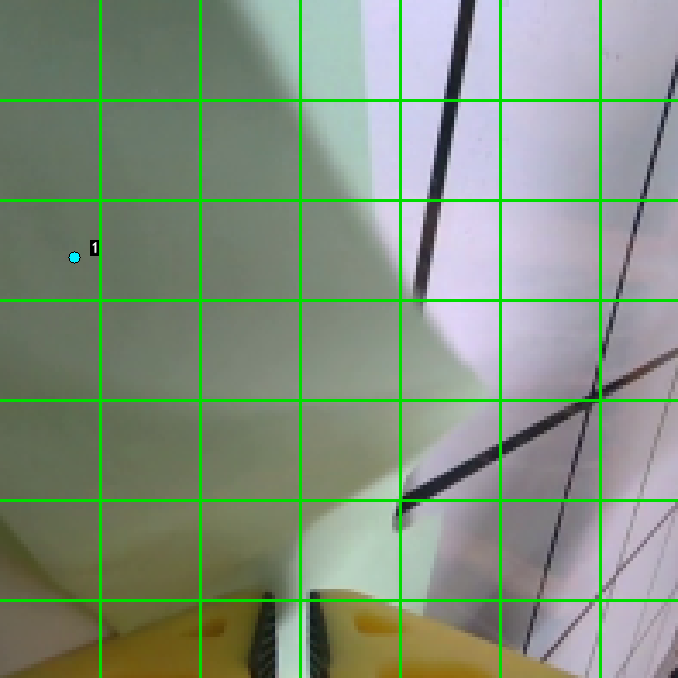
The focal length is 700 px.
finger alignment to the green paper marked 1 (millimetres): 19 to the left, then 54 up
